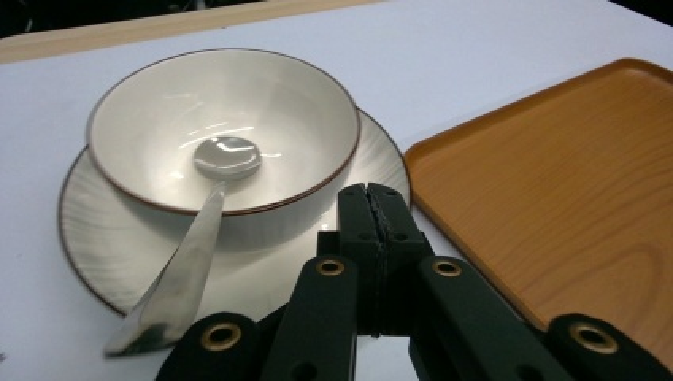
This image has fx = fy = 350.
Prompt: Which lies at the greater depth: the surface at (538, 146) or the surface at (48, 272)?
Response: Measured from the camera, the farther of the surface at (538, 146) and the surface at (48, 272) is the surface at (538, 146).

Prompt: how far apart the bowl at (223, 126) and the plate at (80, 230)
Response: Measured point to point, the bowl at (223, 126) and the plate at (80, 230) are 8.9 cm apart.

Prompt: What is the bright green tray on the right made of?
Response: The tray isn't green; it is brown and looks like wood.

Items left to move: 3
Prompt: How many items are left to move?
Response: 3 items

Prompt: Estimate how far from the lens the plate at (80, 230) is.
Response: From where the picture was taken, the plate at (80, 230) is about 16.3 cm away.

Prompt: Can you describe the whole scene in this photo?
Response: A white bowl with a dark rim sits on a matching plate, with a metal spoon resting in it. A brown wooden tray lies to the right on a white table. A black gripper reaches in from the bottom of the view.

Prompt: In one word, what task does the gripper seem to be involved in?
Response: Tidying

